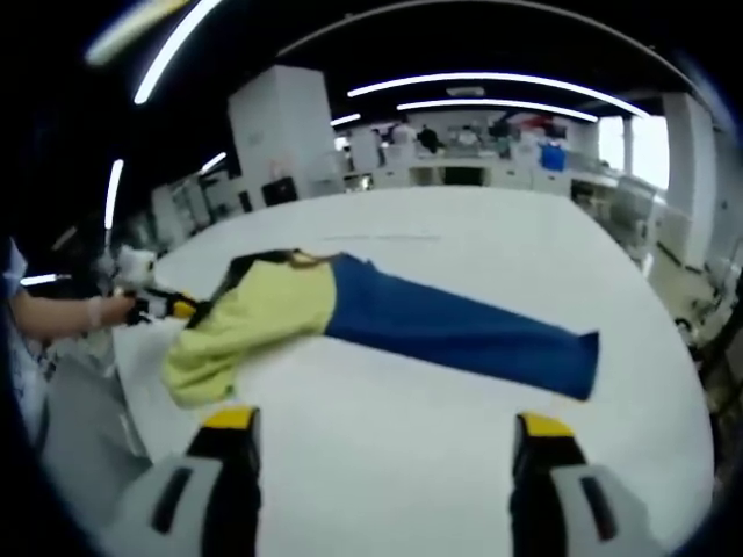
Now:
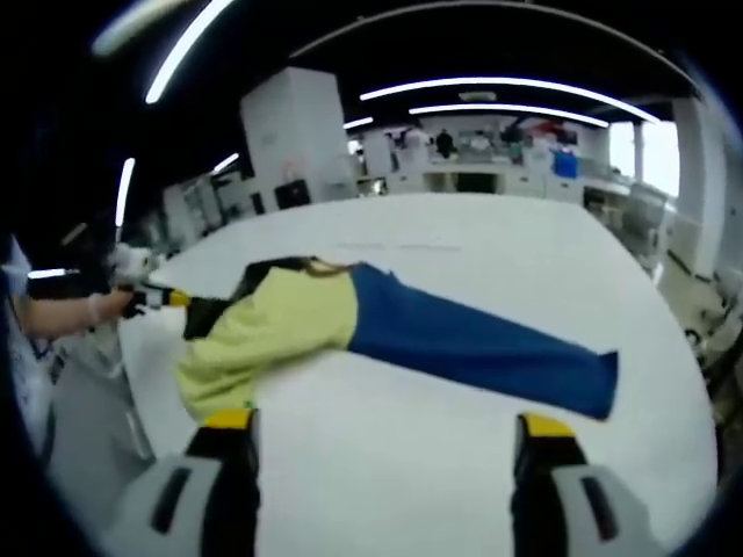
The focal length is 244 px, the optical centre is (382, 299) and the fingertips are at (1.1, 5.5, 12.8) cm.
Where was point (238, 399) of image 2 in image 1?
[220, 385]
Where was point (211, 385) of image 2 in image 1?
[195, 373]
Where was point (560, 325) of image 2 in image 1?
[540, 309]
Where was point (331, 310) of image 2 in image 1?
[310, 299]
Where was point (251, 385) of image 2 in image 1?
[233, 371]
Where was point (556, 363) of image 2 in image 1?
[535, 345]
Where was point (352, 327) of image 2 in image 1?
[329, 314]
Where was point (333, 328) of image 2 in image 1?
[311, 315]
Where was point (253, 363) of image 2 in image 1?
[235, 350]
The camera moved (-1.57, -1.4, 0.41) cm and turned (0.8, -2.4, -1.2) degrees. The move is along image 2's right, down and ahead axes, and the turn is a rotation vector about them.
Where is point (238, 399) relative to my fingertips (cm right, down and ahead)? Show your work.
In image 1: (220, 385)
Lens distortion: too large to triangulate
Estimated depth ≈ 22.7 cm
Right of the camera ≈ -16.5 cm
Down from the camera ≈ 11.5 cm
Offset = (right, down, depth) - fingertips = (-16.5, 11.5, 22.7) - (1.1, 5.5, 12.8) = (-17.6, 6.0, 9.9) cm
Between the fingers? no
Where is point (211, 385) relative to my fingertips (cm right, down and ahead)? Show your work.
In image 1: (195, 373)
Lens distortion: too large to triangulate
Estimated depth ≈ 23.0 cm
Right of the camera ≈ -20.8 cm
Down from the camera ≈ 10.5 cm
Offset = (right, down, depth) - fingertips = (-20.8, 10.5, 23.0) - (1.1, 5.5, 12.8) = (-21.9, 5.0, 10.2) cm
Between the fingers? no
